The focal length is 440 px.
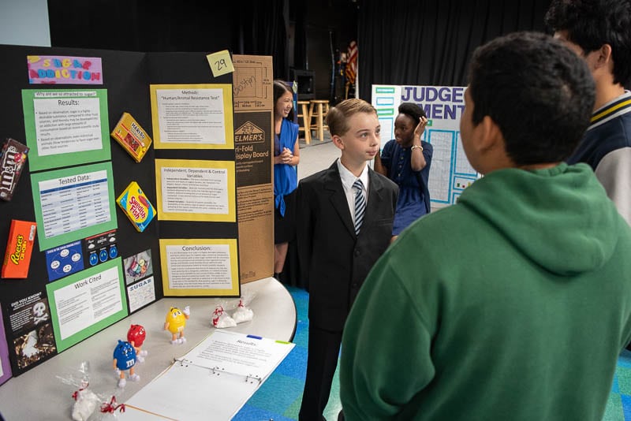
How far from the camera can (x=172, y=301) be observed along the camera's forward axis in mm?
1422

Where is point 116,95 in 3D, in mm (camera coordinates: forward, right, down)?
(1220, -552, -318)

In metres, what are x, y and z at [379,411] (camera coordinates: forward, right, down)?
(0.66, 0.10, 0.30)

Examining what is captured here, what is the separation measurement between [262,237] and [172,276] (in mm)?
364

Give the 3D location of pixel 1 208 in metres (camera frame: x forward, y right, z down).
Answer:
(0.97, -0.69, 0.00)

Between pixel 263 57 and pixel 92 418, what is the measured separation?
128 centimetres

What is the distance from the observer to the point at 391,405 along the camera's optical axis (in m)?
0.66

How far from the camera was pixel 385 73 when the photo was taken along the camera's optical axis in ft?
20.6

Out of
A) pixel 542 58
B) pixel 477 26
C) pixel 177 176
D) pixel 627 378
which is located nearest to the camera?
pixel 542 58

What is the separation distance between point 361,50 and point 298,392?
5253 mm

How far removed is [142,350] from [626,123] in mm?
1357

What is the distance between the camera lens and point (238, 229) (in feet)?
4.93

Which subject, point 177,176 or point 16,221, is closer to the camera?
point 16,221

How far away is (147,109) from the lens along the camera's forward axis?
4.33 feet

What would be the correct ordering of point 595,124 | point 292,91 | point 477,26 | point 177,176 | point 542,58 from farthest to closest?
point 477,26 > point 292,91 > point 177,176 > point 595,124 > point 542,58

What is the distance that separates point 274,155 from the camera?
2984mm

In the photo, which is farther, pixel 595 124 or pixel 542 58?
pixel 595 124

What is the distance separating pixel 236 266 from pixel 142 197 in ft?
1.18

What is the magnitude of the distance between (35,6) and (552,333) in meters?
4.21

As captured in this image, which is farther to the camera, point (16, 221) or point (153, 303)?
point (153, 303)

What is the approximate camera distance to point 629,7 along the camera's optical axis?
1.06 m

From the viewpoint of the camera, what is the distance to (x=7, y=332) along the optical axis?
3.28 ft

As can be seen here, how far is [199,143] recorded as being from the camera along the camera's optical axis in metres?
1.35
